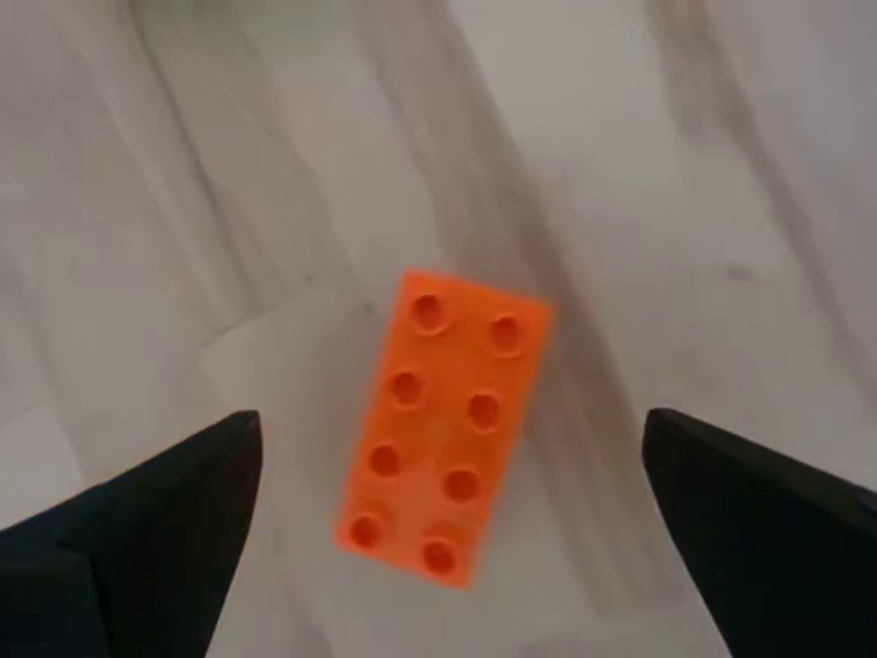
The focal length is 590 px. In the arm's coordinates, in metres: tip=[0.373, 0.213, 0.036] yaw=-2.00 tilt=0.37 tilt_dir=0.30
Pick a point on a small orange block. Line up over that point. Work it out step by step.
Small orange block: pixel (470, 329)
Spot straight below the gripper: (458, 420)
Offset right in the picture ≈ 0.002 m
Offset up in the picture ≈ 0.019 m
Picture right, in the arm's axes = (cos(yaw), sin(yaw)) = (cos(-2.00), sin(-2.00)) = (-0.416, -0.909)
Picture up, in the arm's axes = (-sin(yaw), cos(yaw)) = (0.909, -0.416)
Move = offset right × picture right + offset up × picture up = 0.002 × (-0.416, -0.909) + 0.019 × (0.909, -0.416) = (0.016, -0.010) m
Target = tip + move = (0.373, 0.213) + (0.016, -0.010) = (0.389, 0.203) m
Distance to move = √(0.016² + (-0.010)²) = 0.019 m
Already lined up (within 0.02 m)? 0.019 < 0.02, so yes
